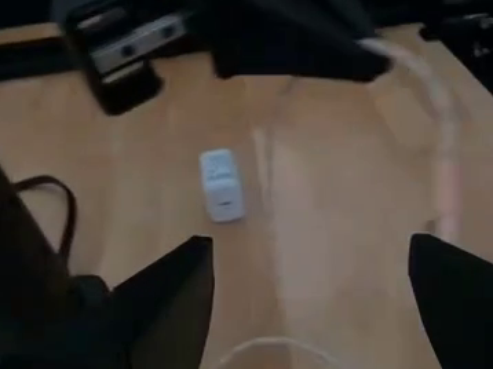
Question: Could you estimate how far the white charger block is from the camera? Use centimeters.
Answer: about 34.1 cm

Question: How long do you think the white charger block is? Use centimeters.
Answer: about 5.9 cm

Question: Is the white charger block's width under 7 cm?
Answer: yep

